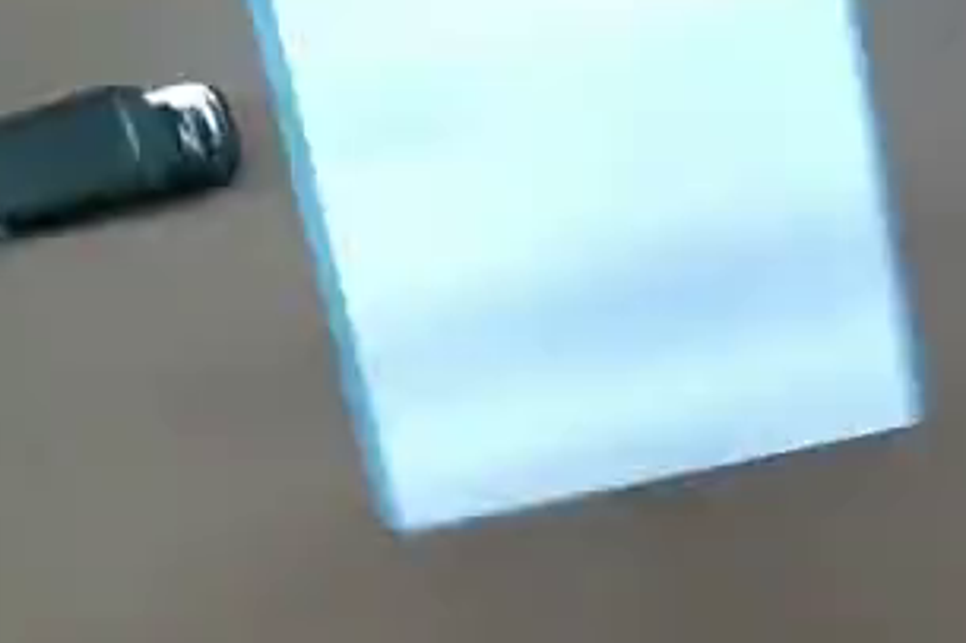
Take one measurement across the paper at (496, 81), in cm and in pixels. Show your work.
Real size ≈ 22.2 cm
Edges: (278, 129), (854, 4)
Size in the image = √((854 − 278)² + (129 − 4)²) = 589 px
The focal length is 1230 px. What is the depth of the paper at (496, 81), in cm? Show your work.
Distance = focal length × real size ÷ size in the image = 1230 × 22.2 ÷ 589 = 46.4 cm
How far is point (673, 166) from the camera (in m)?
0.469
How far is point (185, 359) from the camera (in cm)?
48.4
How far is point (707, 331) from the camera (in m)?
0.483
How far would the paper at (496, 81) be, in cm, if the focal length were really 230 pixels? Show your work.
Distance = focal length × real size ÷ size in the image = 230 × 22.2 ÷ 589 = 8.7 cm
